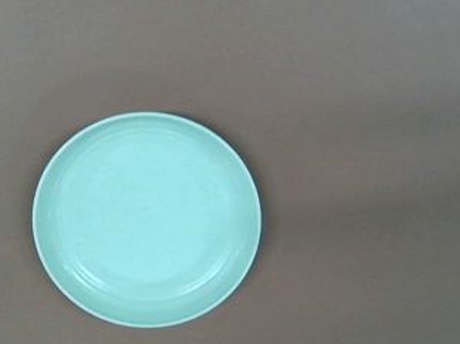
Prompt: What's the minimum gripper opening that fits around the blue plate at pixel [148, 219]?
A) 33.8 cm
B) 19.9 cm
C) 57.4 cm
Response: B

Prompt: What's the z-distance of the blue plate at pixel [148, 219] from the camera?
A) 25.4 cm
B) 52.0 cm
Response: B

